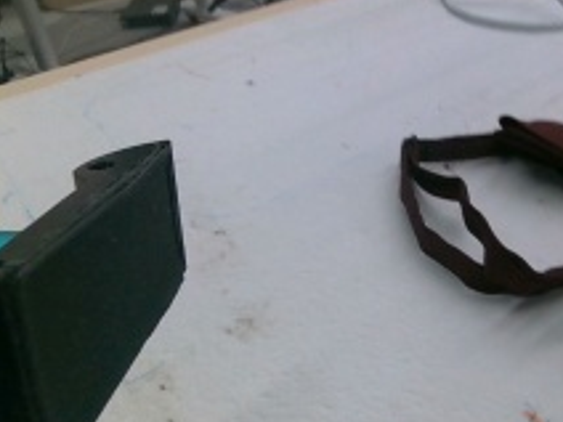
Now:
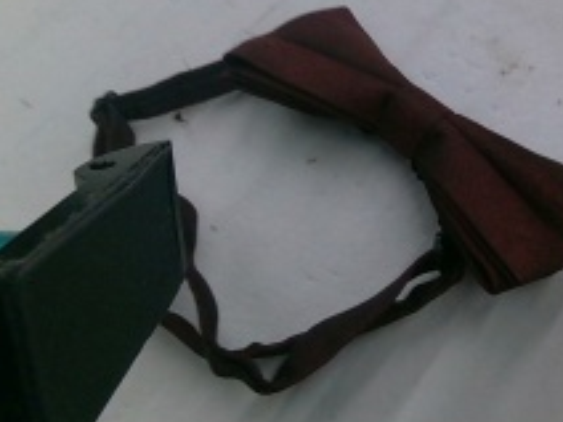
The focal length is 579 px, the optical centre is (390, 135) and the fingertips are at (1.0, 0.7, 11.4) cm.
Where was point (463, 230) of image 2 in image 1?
out of view
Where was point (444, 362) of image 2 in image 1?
out of view
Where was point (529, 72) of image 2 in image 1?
out of view
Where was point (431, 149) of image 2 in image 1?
out of view
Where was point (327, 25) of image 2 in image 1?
[559, 125]
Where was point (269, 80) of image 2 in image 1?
[529, 136]
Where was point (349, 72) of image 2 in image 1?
out of view
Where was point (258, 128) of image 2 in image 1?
[502, 180]
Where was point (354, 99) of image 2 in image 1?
out of view
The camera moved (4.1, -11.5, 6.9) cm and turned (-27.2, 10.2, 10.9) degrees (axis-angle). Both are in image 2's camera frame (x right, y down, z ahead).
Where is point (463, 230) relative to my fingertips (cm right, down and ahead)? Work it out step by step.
Match in image 1: out of view, so can't triangulate
Depth by eye ≈ 15.9 cm
Right of the camera = (x - centre x) · depth / focal length = (463 - 390) · 15.9 / 579 = 2.0 cm
Down from the camera = (y - centre y) · depth / focal length = (230 - 135) · 15.9 / 579 = 2.6 cm
Offset = (right, down, depth) - fingertips = (2.0, 2.6, 15.9) - (1.0, 0.7, 11.4) = (1.0, 1.9, 4.5) cm
Is that point where the fingertips would close? no
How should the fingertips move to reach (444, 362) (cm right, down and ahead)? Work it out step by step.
Match in image 1: out of view, so can't triangulate
Depth by eye ≈ 15.9 cm
Right of the camera = (x - centre x) · depth / focal length = (444 - 390) · 15.9 / 579 = 1.5 cm
Down from the camera = (y - centre y) · depth / focal length = (362 - 135) · 15.9 / 579 = 6.2 cm
Offset = (right, down, depth) - fingertips = (1.5, 6.2, 15.9) - (1.0, 0.7, 11.4) = (0.5, 5.5, 4.5) cm
Is that point where the fingertips would close? no
